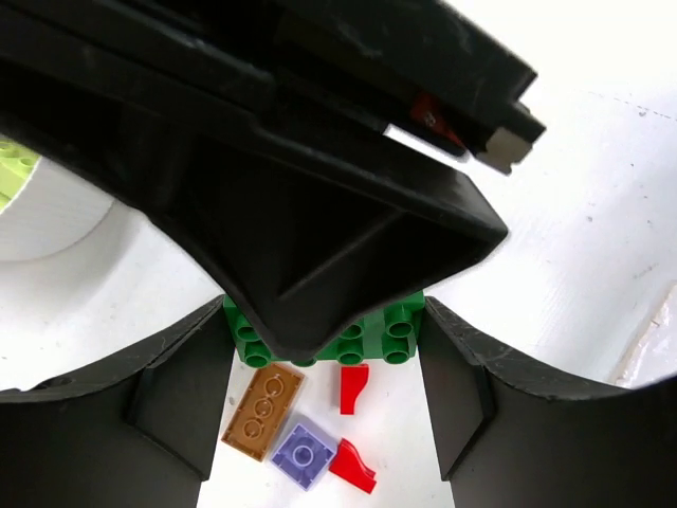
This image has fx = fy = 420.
Q: camera to the point at 306,255 longer than camera to the point at 609,268? True or false?
A: False
Q: Give me the direct distance from the point at 655,111 to the point at 609,268. Give it in inches.
A: 4.8in
Q: What's the depth to the point at 492,419 in inches?
A: 2.9in
Q: The point at 292,174 closer than the point at 472,272? True or false?
A: True
Q: How much distance separates the camera from the point at 3,357 in inches?
A: 11.9in
